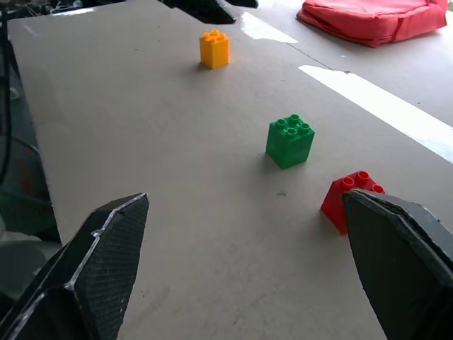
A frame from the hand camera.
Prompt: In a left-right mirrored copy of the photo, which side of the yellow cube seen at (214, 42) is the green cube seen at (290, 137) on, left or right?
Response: Left.

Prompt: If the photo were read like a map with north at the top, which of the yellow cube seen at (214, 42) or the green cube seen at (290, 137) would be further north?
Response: The yellow cube.

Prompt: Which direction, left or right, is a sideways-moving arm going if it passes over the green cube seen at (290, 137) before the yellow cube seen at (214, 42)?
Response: Left.

